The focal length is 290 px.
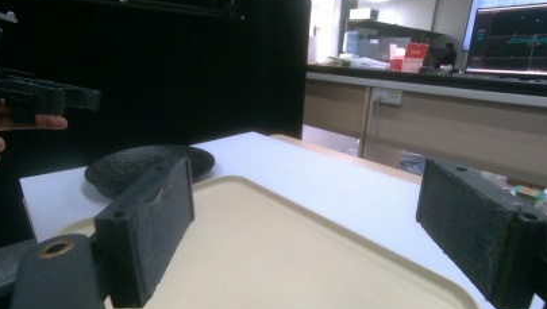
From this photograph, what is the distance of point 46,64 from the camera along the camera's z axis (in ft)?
2.194

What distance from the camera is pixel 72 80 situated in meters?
0.710

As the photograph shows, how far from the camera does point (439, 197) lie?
0.083 metres

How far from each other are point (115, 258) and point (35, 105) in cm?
26.5

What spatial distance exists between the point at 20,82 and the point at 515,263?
33.7 cm

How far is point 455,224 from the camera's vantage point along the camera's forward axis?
7.7 cm

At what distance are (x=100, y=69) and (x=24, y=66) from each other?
0.146 meters

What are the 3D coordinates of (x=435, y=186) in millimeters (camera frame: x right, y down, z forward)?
(47, 9, 84)

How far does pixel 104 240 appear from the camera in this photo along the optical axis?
62mm

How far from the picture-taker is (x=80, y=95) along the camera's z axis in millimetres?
333

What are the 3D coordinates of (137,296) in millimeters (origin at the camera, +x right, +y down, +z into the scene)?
(-30, 31, 65)

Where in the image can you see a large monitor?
[519,42]

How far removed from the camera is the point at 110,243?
6.2 centimetres

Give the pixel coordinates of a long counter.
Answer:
(424,82)

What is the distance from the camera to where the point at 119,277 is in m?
0.064
